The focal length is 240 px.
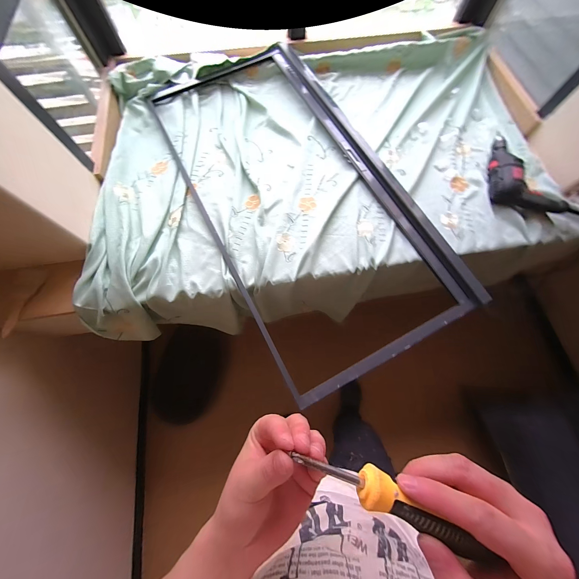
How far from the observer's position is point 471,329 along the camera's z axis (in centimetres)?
132.8

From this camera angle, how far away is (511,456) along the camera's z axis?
121.2 centimetres

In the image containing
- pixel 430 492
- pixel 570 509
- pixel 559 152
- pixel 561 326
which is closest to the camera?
pixel 430 492

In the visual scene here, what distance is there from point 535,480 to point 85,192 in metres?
2.162

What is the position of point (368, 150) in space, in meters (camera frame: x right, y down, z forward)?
(0.255, -0.451, 0.790)

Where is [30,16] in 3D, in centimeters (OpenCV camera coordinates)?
(-84.4, -88.8, 79.2)

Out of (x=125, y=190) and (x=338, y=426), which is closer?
(x=125, y=190)

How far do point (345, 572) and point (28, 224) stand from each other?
1032 mm

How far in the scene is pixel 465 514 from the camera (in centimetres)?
15.2

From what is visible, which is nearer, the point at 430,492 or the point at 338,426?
the point at 430,492

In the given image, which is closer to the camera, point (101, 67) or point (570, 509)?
point (101, 67)

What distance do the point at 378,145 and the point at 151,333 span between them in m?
0.987

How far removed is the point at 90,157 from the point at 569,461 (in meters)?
2.152

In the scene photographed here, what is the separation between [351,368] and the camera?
1.971ft

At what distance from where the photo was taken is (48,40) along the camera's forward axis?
849mm

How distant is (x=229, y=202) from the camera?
29.86 inches

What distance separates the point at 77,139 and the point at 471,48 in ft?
4.605

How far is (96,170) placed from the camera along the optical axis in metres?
0.753

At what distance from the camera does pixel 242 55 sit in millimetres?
921

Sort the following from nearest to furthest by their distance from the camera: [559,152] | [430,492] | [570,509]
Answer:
1. [430,492]
2. [559,152]
3. [570,509]

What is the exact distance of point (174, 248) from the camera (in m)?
0.718

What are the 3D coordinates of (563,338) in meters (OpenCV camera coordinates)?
(1.466, 0.263, 1.301)

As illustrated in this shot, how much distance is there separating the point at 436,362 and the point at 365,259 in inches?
44.99
